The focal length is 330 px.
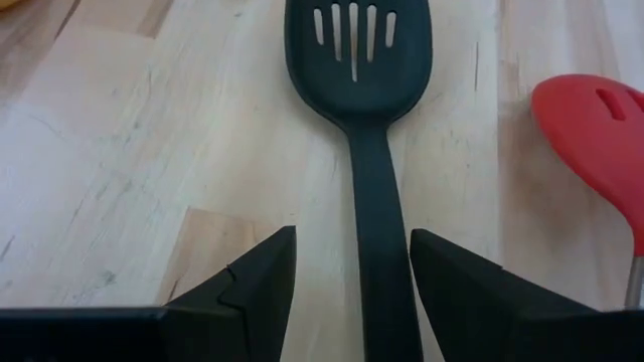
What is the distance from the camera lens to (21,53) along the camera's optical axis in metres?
0.153

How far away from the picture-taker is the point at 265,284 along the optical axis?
0.070m

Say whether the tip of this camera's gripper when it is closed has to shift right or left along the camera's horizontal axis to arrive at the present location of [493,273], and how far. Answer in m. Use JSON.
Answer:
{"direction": "right", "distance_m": 0.028}

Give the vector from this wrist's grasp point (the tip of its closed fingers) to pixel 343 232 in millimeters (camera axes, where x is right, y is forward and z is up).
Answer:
(-2, 31, -2)

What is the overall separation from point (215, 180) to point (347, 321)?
81 millimetres

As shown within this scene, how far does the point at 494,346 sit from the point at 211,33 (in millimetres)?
177

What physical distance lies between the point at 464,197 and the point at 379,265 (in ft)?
0.194

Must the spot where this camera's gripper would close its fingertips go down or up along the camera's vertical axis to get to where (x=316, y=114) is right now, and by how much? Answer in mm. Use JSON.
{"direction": "up", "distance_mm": 53}

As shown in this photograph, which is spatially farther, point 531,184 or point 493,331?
point 531,184

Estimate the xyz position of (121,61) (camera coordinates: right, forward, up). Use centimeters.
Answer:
(-9.9, 15.7, 5.9)

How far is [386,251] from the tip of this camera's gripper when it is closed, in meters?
0.020

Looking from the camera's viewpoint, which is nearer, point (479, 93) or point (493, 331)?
point (493, 331)

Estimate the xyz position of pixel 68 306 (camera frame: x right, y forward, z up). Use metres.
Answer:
(-0.096, 0.120, -0.046)

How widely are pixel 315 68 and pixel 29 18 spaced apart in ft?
0.471

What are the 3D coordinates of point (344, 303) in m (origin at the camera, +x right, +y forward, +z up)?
(0.008, 0.131, -0.048)

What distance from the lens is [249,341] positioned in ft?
0.201

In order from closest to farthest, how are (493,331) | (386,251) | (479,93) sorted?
(493,331) < (386,251) < (479,93)

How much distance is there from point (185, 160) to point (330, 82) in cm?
7.5

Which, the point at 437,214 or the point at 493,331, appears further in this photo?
the point at 437,214

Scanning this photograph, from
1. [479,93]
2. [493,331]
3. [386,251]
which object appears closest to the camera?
[493,331]

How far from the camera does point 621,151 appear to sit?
12.6 centimetres

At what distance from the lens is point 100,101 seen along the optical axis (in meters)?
0.149

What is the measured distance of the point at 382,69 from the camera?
158mm

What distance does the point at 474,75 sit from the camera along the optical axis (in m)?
0.176

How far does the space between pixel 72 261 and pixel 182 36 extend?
11.6 centimetres

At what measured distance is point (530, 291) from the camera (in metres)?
0.065

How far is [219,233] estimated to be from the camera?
0.135 m
